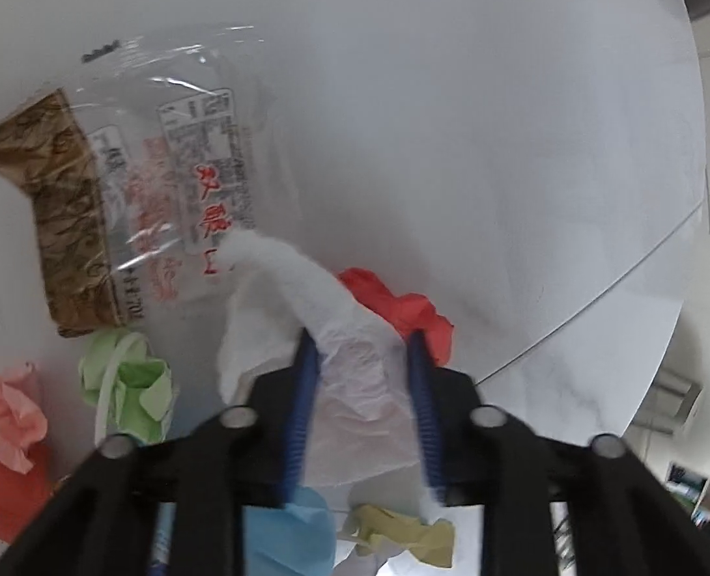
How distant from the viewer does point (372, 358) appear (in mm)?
114

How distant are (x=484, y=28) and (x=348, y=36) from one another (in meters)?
0.082

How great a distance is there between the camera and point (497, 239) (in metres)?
0.198

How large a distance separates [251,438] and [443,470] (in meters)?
0.038

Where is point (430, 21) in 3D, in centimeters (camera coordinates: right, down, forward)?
(3.7, -12.8, 16.1)

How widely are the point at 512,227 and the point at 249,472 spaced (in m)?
0.181

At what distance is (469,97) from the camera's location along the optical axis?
17.7cm

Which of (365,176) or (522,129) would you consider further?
(522,129)

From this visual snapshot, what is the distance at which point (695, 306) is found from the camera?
147.8 centimetres

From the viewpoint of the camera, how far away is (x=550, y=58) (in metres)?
0.196

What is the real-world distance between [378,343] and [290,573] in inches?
3.99

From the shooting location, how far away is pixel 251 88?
13.8 cm

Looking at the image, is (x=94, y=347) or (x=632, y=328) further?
(x=632, y=328)

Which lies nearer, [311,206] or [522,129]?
[311,206]

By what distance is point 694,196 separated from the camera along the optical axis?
1.028 ft

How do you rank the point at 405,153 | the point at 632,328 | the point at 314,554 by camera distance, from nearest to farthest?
the point at 314,554
the point at 405,153
the point at 632,328

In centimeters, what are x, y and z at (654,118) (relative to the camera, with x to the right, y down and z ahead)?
(26.7, -14.3, 25.8)

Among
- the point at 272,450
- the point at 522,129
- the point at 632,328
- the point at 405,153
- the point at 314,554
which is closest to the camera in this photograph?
the point at 272,450

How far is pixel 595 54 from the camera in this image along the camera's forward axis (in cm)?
21.4

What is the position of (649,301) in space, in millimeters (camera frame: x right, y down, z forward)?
(261, 19, 287)

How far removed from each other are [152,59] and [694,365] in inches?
96.43

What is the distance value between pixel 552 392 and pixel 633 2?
1.170 feet

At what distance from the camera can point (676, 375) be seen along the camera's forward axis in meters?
1.541
